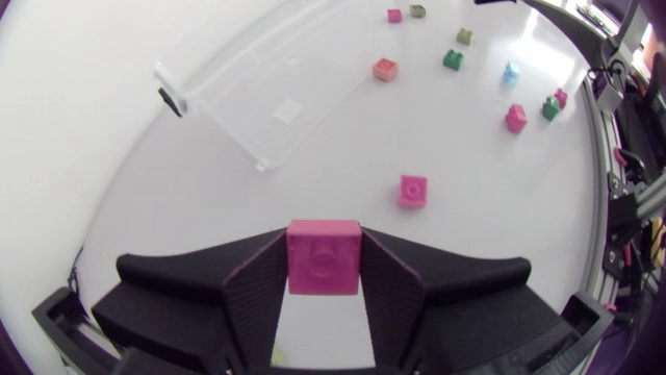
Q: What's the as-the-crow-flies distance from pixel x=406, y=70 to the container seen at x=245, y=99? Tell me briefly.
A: Around 11.3in.
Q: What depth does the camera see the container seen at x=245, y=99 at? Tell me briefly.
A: Depth: 8.0in.
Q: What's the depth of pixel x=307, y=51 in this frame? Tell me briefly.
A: About 8.8in from the camera.
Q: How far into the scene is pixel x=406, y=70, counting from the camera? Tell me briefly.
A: 14.2in.
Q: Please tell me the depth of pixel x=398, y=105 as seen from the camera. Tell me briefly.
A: Pixel x=398, y=105 sits about 12.9in away.
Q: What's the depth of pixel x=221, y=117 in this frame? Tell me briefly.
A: That's 7.6in.
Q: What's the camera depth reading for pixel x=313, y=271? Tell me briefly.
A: It's about 3.6in away.
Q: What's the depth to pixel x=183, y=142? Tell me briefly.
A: Somewhere near 15.7in.
